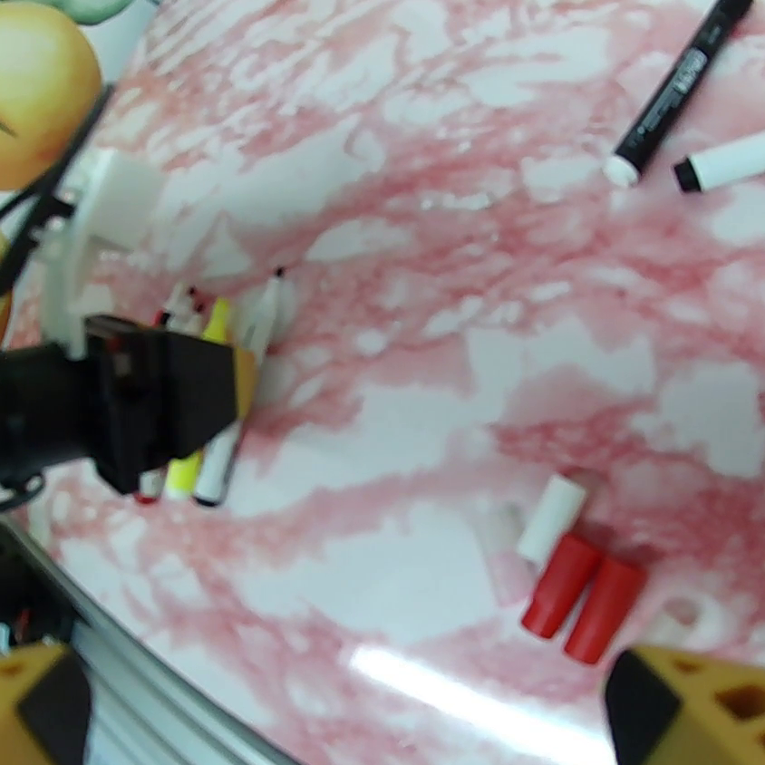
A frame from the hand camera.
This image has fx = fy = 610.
If a sonar at the camera pinged, whose echo would come back last, the white cap seen at (559, 507) or the yellow pen seen at (177, 487)?

the yellow pen

Which side should I shove the white cap seen at (559, 507) from, right or left, so it slides out of the frame across the more distant side edge?

right

If a tool must reach the yellow pen seen at (177, 487) from the side not facing the white cap seen at (559, 507), is that left or right, from the camera's view?

left

As the camera sees it, are both 'the gripper isn't right of the yellow pen seen at (177, 487)' and 'the yellow pen seen at (177, 487) isn't left of the gripper' true?

no

